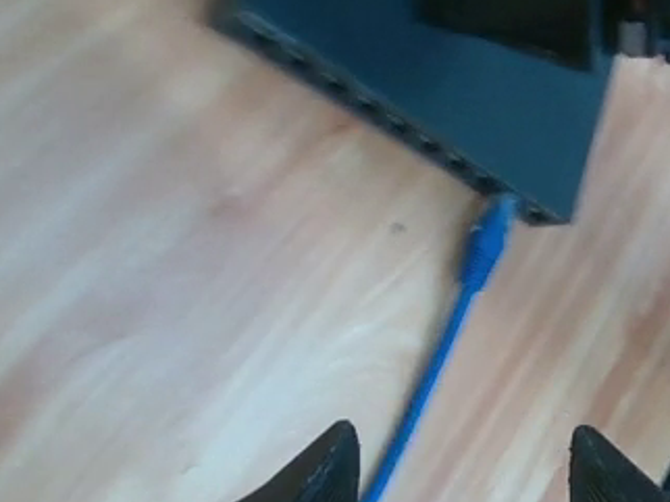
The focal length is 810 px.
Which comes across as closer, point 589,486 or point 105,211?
point 589,486

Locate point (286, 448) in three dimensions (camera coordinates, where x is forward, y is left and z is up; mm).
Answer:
(286, 17, -69)

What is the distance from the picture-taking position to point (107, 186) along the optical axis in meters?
0.261

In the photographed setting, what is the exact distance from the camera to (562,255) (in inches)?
14.24

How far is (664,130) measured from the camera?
405mm

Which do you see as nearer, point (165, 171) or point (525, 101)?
point (165, 171)

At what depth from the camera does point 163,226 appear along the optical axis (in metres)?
0.268

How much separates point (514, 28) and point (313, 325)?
0.399 feet

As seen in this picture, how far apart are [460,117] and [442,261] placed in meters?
0.058

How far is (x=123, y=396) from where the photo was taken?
25.9 centimetres

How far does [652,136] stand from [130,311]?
272 mm

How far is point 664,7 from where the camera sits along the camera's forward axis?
0.683 feet

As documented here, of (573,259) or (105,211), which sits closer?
(105,211)

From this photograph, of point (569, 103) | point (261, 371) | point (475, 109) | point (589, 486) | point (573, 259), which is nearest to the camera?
point (589, 486)

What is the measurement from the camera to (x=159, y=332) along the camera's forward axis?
266 millimetres

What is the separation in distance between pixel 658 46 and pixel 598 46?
0.019 m

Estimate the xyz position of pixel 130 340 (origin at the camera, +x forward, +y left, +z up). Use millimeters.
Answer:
(261, 62, -28)

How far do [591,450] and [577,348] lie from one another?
0.825 ft

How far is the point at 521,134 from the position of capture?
31.6cm

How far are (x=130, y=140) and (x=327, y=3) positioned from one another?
0.076 metres

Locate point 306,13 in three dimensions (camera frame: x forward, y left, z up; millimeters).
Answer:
(270, 8, 74)

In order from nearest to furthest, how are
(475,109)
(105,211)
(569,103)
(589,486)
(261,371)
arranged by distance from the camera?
(589,486) → (105,211) → (261,371) → (475,109) → (569,103)

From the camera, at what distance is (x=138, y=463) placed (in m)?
0.260
